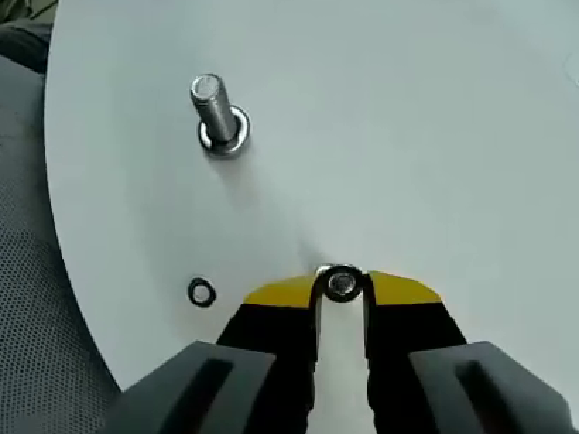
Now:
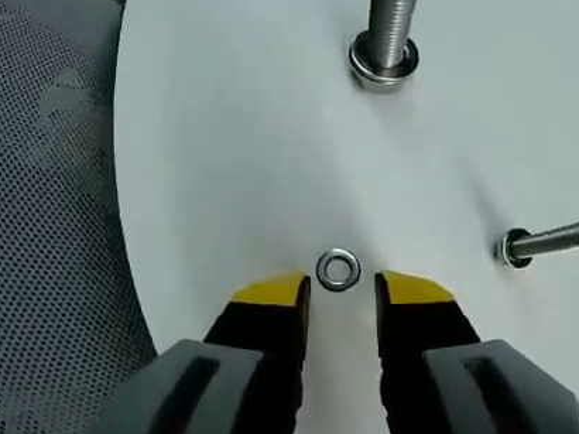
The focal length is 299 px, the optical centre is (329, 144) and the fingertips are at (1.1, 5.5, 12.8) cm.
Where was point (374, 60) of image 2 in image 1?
[215, 137]
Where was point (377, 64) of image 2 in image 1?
[218, 140]
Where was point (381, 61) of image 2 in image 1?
[219, 139]
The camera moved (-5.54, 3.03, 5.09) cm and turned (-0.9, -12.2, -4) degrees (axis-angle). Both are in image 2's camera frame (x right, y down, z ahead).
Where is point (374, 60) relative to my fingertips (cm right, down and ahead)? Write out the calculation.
In image 1: (215, 137)
Lens distortion: too large to triangulate
Depth ≈ 14.3 cm
Right of the camera ≈ 2.3 cm
Down from the camera ≈ -4.2 cm
Offset = (right, down, depth) − fingertips = (2.3, -4.2, 14.3) − (1.1, 5.5, 12.8) = (1.2, -9.7, 1.5) cm
Is that point where the fingertips would close? no
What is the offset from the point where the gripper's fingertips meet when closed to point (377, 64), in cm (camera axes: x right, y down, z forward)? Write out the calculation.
In image 1: (218, 140)
Lens distortion: too large to triangulate
Depth ≈ 14.4 cm
Right of the camera ≈ 2.4 cm
Down from the camera ≈ -4.0 cm
Offset = (right, down, depth) − fingertips = (2.4, -4.0, 14.4) − (1.1, 5.5, 12.8) = (1.3, -9.5, 1.6) cm
Is that point where the fingertips would close? no
